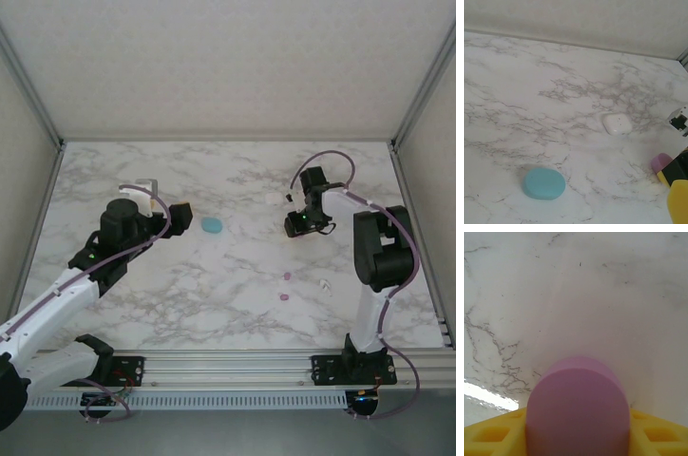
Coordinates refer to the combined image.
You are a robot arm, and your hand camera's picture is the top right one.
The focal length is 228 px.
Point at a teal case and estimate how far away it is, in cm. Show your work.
Position in the image: (544, 183)
Endpoints: (522, 180), (565, 187)
Size in pixels = sqrt((565 - 522)**2 + (187 - 180)**2) = 44 px
Real size ~ 6.1 cm
Distance = focal length * real size / size in pixels = 228 * 6.1 / 44 = 31.6 cm
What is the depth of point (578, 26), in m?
0.588
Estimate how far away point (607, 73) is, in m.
0.572
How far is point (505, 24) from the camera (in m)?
0.527
